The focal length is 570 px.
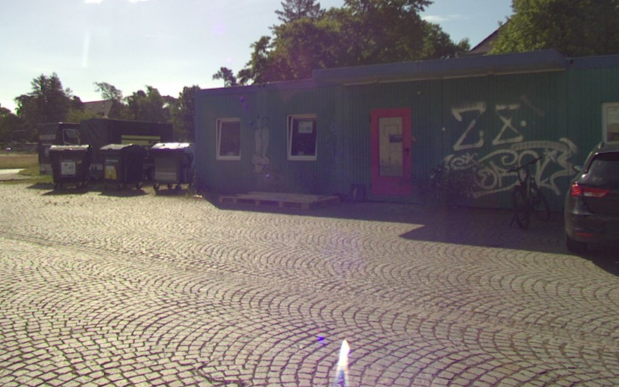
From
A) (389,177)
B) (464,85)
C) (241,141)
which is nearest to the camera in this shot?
(464,85)

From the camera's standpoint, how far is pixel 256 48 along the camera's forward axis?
1521 inches

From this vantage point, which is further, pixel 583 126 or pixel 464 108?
pixel 464 108

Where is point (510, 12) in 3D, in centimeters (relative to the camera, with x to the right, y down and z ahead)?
(1290, -1138, 3714)

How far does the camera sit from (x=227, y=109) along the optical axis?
51.9ft

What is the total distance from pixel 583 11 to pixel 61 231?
36.6 m

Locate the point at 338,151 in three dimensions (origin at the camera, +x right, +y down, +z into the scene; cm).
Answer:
(71, -102, 1416)

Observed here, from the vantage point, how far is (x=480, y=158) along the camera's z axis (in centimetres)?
1251

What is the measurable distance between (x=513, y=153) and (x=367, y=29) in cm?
2821

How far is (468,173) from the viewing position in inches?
494

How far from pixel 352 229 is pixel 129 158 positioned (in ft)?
32.2

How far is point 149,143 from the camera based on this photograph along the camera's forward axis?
22069 mm

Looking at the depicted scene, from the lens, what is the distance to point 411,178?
1328 centimetres

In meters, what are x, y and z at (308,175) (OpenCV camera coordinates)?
(-0.04, -0.45, 14.65)

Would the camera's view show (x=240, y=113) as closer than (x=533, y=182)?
No

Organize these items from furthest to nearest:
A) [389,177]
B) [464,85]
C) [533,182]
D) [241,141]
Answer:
[241,141]
[389,177]
[464,85]
[533,182]

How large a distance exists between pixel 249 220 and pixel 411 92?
4778 mm

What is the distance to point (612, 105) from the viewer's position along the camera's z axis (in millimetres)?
11319

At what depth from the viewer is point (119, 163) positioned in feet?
56.9

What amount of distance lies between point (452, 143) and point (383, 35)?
3079 centimetres

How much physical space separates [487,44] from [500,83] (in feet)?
205

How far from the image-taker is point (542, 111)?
11799mm

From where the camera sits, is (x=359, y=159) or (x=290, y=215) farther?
(x=359, y=159)
